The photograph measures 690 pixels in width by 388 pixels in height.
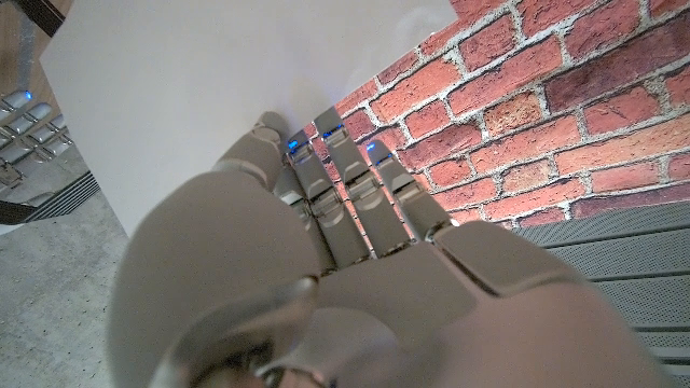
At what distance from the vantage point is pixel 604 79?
400 millimetres

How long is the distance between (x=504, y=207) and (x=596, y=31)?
0.331 metres

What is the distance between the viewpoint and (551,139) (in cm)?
46.4

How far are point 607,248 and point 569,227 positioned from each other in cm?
13.8

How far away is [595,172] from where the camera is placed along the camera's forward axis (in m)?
0.480

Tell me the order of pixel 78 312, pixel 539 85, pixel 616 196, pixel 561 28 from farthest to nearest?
pixel 78 312 → pixel 616 196 → pixel 539 85 → pixel 561 28

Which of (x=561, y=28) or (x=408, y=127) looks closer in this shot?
(x=561, y=28)

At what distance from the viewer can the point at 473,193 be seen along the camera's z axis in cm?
58.5

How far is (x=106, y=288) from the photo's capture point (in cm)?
73.9

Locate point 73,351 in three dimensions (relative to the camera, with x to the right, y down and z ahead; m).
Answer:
(-0.731, 0.383, 0.661)

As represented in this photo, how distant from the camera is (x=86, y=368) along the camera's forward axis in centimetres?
67.3

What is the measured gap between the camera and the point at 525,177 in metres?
0.523

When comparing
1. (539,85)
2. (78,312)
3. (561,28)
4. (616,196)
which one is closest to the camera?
(561,28)

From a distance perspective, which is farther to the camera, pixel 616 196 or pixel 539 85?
pixel 616 196

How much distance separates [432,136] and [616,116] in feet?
0.973

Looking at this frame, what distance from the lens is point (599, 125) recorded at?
1.406 ft

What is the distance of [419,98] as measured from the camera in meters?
0.508

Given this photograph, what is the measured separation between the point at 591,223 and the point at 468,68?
1.052 m

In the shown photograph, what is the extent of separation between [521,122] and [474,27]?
18.9 cm

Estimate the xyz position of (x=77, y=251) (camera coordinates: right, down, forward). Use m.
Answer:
(-0.775, 0.139, 0.708)

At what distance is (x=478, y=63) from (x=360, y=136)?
0.270m

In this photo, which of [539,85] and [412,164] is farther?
[412,164]

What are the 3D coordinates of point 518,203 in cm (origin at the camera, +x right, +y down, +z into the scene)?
(42.2, 0.6, 56.6)
